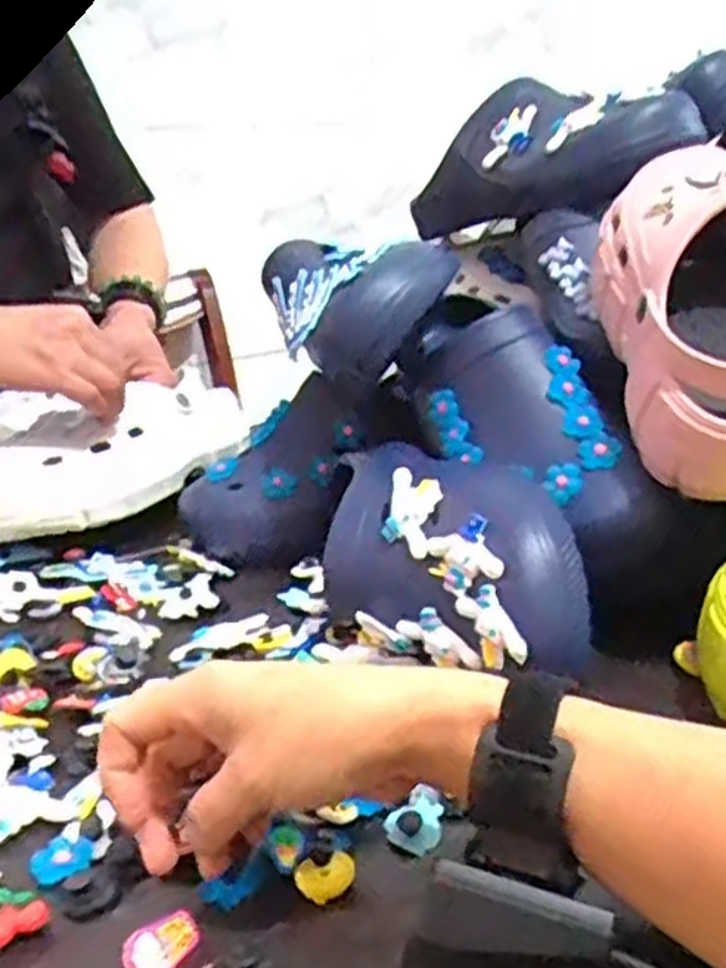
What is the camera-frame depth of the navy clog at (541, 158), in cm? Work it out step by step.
Edge pixels: (422, 188), (709, 137)
Real size across the view ~ 23.8 cm
Size in pixels = sqrt((709 - 422)**2 + (188 - 137)**2) = 291 px
Focal length ~ 950 px
Distance from the camera = focal length * real size / size in pixels = 950 * 23.8 / 291 = 77.7 cm
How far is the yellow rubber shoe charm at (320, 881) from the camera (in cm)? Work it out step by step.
Edge pixels: (292, 877), (355, 877)
Real size across the view ~ 2.7 cm
Size in pixels = 355 - 292 = 63 px
Distance from the camera = focal length * real size / size in pixels = 950 * 2.7 / 63 = 40.7 cm
